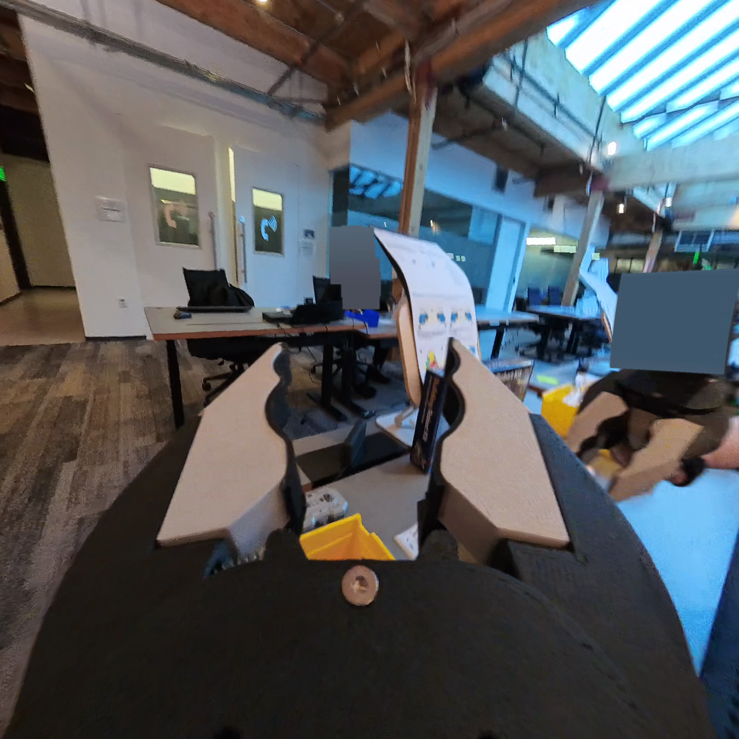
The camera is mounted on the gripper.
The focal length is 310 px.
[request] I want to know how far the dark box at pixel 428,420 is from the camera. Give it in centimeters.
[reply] 63.8 cm
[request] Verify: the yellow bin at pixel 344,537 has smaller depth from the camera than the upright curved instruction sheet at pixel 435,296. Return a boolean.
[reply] True
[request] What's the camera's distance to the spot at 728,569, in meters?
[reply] 0.499 m
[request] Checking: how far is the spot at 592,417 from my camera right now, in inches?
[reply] 10.5 in
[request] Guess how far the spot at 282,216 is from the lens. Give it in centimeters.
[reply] 441.9 cm
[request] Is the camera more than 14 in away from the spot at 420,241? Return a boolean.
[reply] True
